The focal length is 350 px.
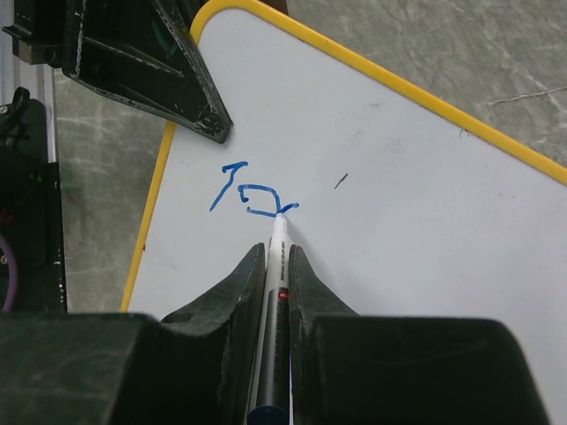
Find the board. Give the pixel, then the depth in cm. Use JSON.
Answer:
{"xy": [416, 221], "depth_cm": 17.8}

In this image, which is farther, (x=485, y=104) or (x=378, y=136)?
(x=485, y=104)

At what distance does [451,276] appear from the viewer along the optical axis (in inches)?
7.16

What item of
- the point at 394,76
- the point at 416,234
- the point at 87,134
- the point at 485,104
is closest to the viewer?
the point at 394,76

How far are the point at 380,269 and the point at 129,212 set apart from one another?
28.8cm

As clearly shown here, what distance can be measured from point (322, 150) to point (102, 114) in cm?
33.5

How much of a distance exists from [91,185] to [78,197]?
0.019m

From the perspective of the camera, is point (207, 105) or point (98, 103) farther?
point (98, 103)

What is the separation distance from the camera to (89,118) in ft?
1.328

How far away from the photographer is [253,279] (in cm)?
10.6

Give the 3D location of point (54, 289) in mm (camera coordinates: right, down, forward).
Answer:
(-245, 82, 358)

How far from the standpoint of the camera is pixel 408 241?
183mm

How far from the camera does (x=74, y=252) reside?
1.209ft

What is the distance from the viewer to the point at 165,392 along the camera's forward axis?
0.043 metres

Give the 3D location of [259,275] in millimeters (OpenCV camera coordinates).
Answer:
(-10, 22, 116)

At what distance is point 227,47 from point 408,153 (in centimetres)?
10.4

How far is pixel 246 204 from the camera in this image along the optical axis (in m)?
0.211

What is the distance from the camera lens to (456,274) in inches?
7.10

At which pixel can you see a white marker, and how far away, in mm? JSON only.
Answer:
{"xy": [278, 288], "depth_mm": 128}
